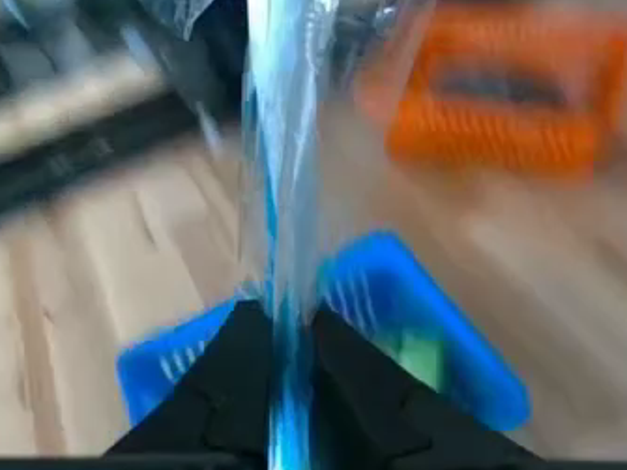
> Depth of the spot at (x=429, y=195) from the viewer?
About 15.4 in
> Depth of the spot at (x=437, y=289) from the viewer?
About 11.4 in
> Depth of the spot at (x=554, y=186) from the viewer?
About 14.9 in
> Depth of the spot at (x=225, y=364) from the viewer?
About 3.0 in
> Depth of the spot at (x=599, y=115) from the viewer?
About 14.2 in
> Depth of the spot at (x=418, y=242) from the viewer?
About 14.5 in
